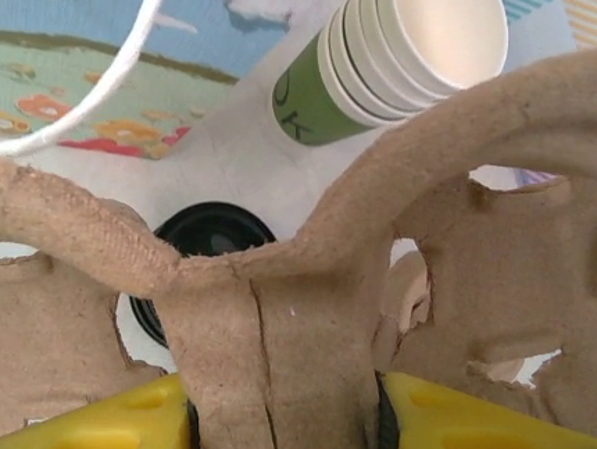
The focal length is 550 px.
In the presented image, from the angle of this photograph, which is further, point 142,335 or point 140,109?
point 142,335

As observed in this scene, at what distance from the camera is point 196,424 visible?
8.2 cm

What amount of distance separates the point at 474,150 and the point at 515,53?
568mm

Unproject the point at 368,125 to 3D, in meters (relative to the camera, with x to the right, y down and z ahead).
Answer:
(0.046, -0.065, 0.356)

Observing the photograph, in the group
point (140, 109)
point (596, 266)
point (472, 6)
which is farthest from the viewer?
point (472, 6)

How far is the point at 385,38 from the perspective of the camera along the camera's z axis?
0.286m

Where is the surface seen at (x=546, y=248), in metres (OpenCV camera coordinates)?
(0.043, 0.004, 0.097)

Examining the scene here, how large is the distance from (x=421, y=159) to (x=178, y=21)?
17.7 centimetres

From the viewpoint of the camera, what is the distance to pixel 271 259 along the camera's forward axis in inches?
2.72

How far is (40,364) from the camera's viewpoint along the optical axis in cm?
10.0

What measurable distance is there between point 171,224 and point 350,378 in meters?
0.257

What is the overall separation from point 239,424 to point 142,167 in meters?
0.323

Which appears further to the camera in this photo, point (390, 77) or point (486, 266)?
point (390, 77)

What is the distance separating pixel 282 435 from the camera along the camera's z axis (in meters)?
0.073

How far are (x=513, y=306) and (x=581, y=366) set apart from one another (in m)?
0.019

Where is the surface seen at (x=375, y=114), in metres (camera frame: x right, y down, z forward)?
(0.048, -0.068, 0.337)

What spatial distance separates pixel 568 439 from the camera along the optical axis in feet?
0.225

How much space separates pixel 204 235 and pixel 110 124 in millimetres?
88

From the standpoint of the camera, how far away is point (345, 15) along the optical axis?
31.6 centimetres

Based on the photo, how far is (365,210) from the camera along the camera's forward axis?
69 mm

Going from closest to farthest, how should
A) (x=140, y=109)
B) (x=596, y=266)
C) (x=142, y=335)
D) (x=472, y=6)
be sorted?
1. (x=596, y=266)
2. (x=140, y=109)
3. (x=472, y=6)
4. (x=142, y=335)

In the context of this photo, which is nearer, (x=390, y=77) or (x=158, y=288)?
(x=158, y=288)

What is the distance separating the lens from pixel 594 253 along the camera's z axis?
9.7 cm
